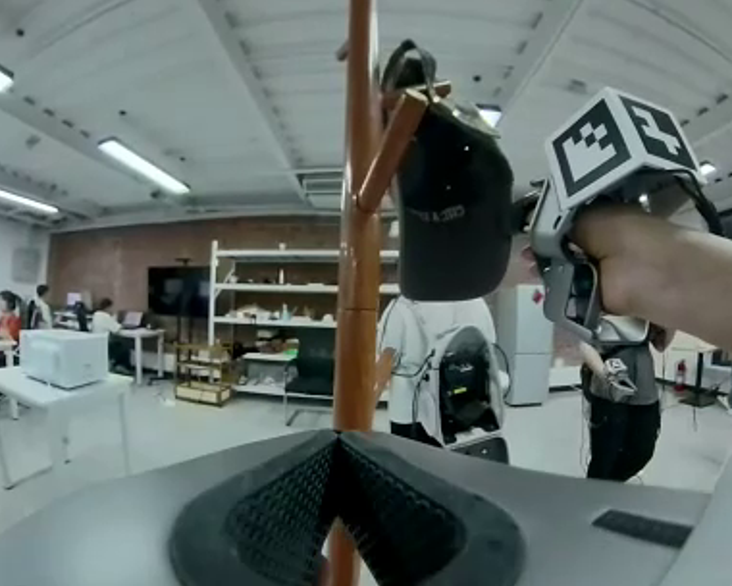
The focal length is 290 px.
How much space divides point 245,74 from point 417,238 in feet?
6.942

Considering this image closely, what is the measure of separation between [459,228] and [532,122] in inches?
115.54

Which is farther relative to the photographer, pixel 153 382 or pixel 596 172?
pixel 153 382

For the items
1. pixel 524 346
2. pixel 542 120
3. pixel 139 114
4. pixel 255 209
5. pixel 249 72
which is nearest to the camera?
pixel 249 72

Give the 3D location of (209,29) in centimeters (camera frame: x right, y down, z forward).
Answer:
(-82.3, -145.8, 112.3)

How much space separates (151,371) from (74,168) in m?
3.050

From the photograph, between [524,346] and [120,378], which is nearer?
[120,378]

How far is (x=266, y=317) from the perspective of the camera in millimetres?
3523

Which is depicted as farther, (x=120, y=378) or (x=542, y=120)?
(x=542, y=120)

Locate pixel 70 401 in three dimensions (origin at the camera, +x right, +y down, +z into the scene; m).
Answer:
(-1.401, 0.541, 0.946)

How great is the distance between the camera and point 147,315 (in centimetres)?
369.4

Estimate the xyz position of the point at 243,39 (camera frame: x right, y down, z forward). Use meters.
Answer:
(-0.748, -1.645, 1.412)

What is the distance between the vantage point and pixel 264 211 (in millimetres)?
3896

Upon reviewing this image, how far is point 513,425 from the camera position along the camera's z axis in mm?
2812

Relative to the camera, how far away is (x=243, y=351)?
11.628 ft

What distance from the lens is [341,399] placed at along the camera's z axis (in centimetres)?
21.1

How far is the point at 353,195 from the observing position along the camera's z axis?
8.69 inches

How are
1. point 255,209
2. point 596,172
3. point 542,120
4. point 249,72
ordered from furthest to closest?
point 255,209 > point 542,120 > point 249,72 > point 596,172

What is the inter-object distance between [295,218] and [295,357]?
1983mm

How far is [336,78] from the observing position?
1883mm

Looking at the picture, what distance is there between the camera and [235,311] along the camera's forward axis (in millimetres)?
3609

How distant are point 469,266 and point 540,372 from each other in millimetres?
3768

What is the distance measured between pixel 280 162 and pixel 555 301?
3.153 meters
